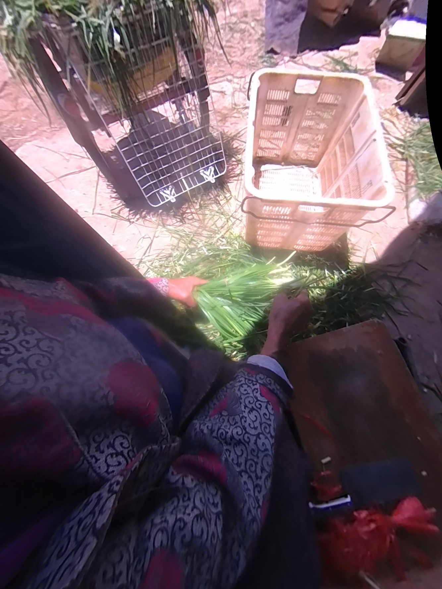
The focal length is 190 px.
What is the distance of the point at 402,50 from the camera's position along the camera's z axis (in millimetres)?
1316

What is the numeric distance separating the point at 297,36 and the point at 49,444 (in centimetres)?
262.5

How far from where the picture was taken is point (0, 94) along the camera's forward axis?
1.32 metres

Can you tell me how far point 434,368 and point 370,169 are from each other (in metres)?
0.89

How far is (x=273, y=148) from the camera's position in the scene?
1106 millimetres

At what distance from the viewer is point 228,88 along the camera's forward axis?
52.30 inches

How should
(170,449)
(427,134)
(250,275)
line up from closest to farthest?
(170,449) → (250,275) → (427,134)

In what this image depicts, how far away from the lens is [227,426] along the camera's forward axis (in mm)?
276

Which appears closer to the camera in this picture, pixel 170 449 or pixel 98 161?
pixel 170 449

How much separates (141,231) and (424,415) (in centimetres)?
125.0

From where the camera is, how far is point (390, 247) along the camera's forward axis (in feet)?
3.26

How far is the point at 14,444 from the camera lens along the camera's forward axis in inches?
4.85

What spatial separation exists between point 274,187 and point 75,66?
925 millimetres

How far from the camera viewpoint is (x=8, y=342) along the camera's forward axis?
0.16 meters

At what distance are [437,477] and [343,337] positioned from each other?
378 millimetres

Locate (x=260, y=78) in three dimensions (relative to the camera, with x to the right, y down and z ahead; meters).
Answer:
(0.170, -0.925, 0.811)

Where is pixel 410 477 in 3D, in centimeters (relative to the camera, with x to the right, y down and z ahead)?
(46.5, 44.8, 46.4)

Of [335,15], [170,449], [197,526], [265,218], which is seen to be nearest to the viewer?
[197,526]

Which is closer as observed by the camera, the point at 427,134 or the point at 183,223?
the point at 183,223

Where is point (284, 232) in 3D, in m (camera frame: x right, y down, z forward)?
(0.272, -0.269, 0.815)

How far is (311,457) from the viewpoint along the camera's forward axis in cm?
47.8

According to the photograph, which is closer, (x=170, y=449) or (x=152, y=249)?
(x=170, y=449)

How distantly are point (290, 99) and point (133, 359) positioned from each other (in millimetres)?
1275
